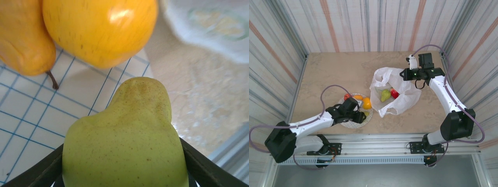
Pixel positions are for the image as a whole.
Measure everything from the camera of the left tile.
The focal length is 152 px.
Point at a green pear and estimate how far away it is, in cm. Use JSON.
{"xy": [128, 140], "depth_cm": 7.0}
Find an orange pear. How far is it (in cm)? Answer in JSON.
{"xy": [23, 39], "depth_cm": 9.3}
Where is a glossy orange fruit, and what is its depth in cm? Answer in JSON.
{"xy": [101, 27], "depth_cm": 8.3}
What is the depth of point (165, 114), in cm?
8.9
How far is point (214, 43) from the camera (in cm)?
20.8
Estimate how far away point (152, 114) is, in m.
0.084
